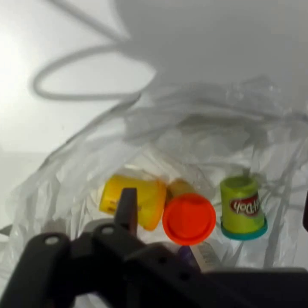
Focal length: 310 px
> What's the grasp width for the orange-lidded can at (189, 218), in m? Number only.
0.051
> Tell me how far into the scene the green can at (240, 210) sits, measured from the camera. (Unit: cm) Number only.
31.9
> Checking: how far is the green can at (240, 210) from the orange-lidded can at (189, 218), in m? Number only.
0.060
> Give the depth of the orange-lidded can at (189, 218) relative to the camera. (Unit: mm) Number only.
293
